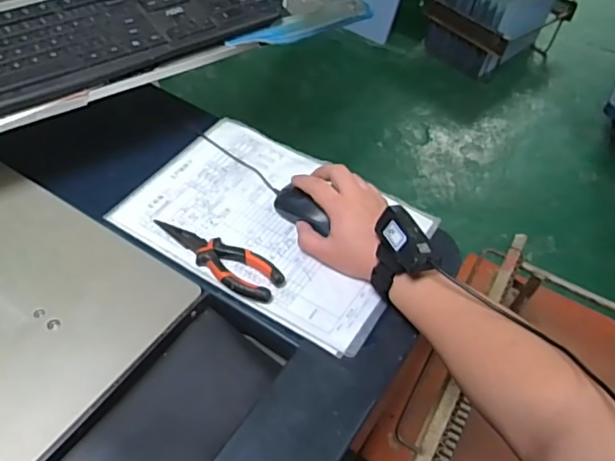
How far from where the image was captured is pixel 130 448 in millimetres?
439

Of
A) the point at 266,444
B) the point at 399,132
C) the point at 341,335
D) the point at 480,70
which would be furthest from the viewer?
the point at 480,70

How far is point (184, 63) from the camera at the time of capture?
0.623m

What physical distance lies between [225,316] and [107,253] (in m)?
0.136

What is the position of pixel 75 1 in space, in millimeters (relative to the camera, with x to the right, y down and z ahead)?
(-267, -260, 626)

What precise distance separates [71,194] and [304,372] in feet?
1.100

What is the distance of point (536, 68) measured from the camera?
8.540 ft

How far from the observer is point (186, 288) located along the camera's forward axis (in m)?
0.512

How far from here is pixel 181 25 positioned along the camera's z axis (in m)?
0.630

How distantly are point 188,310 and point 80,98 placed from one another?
251 millimetres

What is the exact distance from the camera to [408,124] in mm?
2213

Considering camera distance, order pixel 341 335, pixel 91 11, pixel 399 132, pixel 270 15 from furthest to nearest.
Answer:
pixel 399 132
pixel 270 15
pixel 91 11
pixel 341 335

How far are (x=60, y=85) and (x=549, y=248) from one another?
1601 millimetres

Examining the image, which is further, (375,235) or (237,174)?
(237,174)

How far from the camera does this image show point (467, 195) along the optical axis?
6.422 ft

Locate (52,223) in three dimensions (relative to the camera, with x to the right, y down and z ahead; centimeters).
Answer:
(-27.4, -0.7, 56.1)

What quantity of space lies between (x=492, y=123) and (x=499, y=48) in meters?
0.307

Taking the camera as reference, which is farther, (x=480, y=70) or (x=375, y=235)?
(x=480, y=70)

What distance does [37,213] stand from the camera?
0.570 metres

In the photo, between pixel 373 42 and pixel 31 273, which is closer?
pixel 31 273

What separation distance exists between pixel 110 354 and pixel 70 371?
0.036m

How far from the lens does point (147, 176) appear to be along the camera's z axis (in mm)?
637

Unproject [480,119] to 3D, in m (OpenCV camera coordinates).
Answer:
(0.717, -0.452, 2.307)
